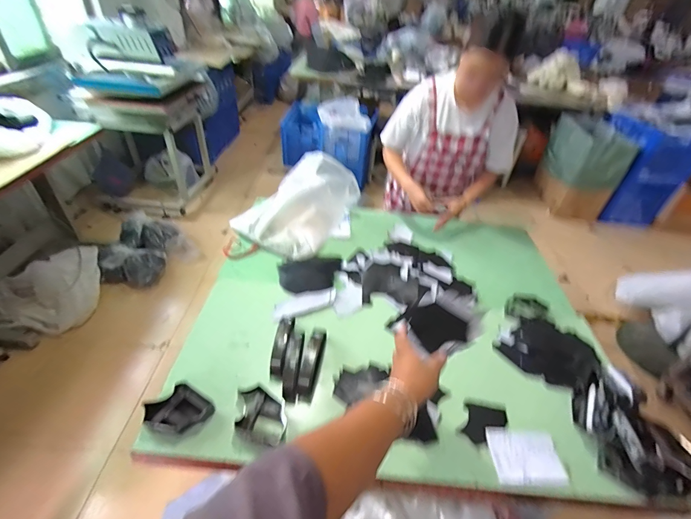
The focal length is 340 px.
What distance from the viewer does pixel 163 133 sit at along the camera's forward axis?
87.78 inches

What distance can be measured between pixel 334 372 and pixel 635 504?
0.69 meters

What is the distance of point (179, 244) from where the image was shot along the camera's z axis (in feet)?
7.04

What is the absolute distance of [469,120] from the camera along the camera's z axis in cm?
123.4

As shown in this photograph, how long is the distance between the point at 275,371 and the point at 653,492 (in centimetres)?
84.6

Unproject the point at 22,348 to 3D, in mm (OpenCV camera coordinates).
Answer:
(-1447, 399, 1527)

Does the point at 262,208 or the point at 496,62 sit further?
the point at 262,208

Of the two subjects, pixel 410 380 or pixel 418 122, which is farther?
pixel 418 122

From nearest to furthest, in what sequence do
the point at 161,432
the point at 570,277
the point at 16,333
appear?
the point at 161,432, the point at 16,333, the point at 570,277

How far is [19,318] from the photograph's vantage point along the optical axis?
5.072 ft

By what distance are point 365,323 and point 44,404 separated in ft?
4.70

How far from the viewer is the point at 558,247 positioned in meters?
2.54

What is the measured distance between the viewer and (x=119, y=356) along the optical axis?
5.285 feet

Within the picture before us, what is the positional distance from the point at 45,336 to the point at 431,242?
70.93 inches

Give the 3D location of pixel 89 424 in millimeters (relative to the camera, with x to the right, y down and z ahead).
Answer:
(-1068, 688, 1422)

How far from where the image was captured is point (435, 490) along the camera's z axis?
715 millimetres

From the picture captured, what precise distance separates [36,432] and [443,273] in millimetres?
1699

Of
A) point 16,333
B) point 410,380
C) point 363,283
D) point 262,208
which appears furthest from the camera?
point 16,333

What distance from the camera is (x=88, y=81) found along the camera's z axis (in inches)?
70.83

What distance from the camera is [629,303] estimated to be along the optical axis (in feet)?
6.72

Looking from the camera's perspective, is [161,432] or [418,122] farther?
[418,122]

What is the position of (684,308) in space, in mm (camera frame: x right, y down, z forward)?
(1780, 255, 1791)

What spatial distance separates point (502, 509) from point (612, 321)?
5.973ft
